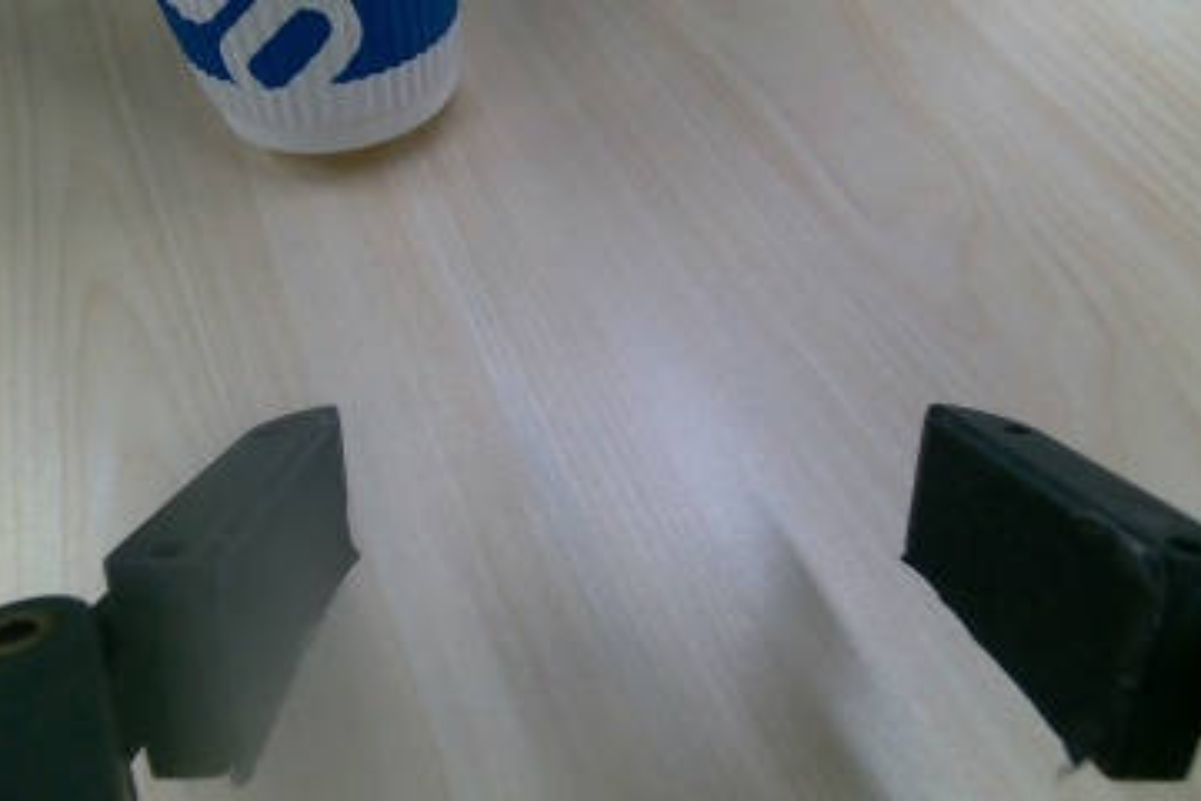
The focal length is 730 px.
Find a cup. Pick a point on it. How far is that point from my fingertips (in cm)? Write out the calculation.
Where the fingertips would meet: at (620, 441), depth ≈ 11.2 cm
Cup: at (325, 75), depth ≈ 14.3 cm
Ahead = object depth - fingertip depth = 14.3 - 11.2 = 3.1 cm
Right of the fingertips ≈ -5.6 cm
Down from the fingertips ≈ -7.1 cm
Straight-line distance = sqrt(ahead^2 + right^2 + down^2) = sqrt(3.1^2 + (-5.6)^2 + (-7.1)^2) = 9.6 cm
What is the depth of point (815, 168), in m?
0.167
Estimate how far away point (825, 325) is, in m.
0.150
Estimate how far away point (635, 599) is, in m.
0.127
